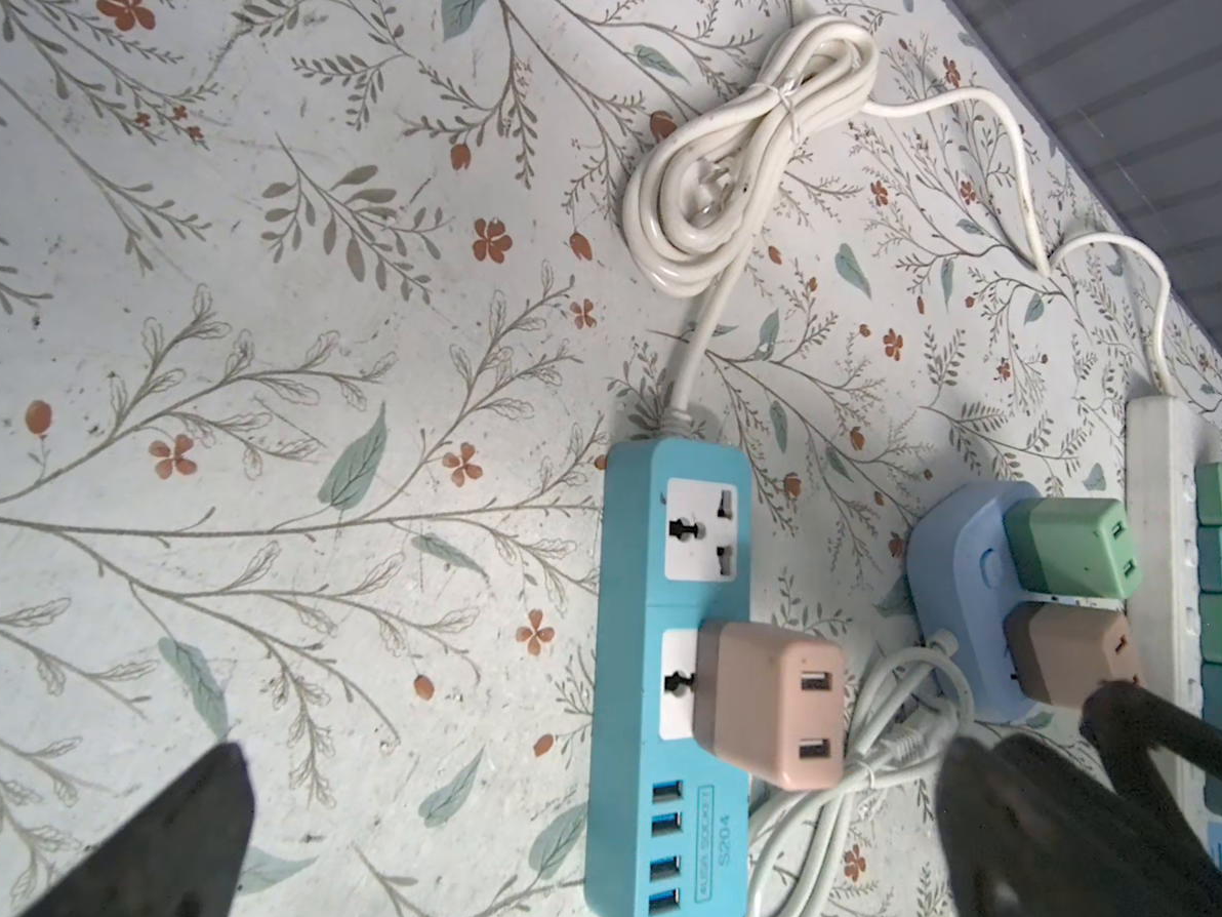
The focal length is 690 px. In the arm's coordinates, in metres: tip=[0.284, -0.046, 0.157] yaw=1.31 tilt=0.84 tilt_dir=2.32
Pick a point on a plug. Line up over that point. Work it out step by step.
Plug: at (772, 674)
Where the gripper would land: (349, 652)
Offset right in the picture ≈ 0.114 m
Offset up in the picture ≈ -0.007 m
Picture right, in the arm's axes = (cos(yaw), sin(yaw)) = (cos(1.31), sin(1.31)) = (0.258, 0.966)
Picture up, in the arm's axes = (-sin(yaw), cos(yaw)) = (-0.966, 0.258)
Move = offset right × picture right + offset up × picture up = 0.114 × (0.258, 0.966) + (-0.007) × (-0.966, 0.258) = (0.036, 0.108) m
Goal = tip + move = (0.284, -0.046) + (0.036, 0.108) = (0.320, 0.062) m
Length of the move = √(0.036² + 0.108²) = 0.114 m
Already lined up (within 0.02 m)? 0.114 ≥ 0.02, so no
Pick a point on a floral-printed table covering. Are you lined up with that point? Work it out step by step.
Floral-printed table covering: at (144, 336)
Where the gripper would land: (349, 652)
Offset right in the picture ≈ -0.064 m
Offset up in the picture ≈ 0.085 m
Picture right, in the arm's axes = (cos(yaw), sin(yaw)) = (cos(1.31), sin(1.31)) = (0.258, 0.966)
Picture up, in the arm's axes = (-sin(yaw), cos(yaw)) = (-0.966, 0.258)
Move = offset right × picture right + offset up × picture up = -0.064 × (0.258, 0.966) + 0.085 × (-0.966, 0.258) = (-0.099, -0.040) m
Goal = tip + move = (0.284, -0.046) + (-0.099, -0.040) = (0.185, -0.086) m
Length of the move = √((-0.099)² + (-0.040)²) = 0.107 m
Lined up (within 0.02 m)? 0.107 ≥ 0.02, so no
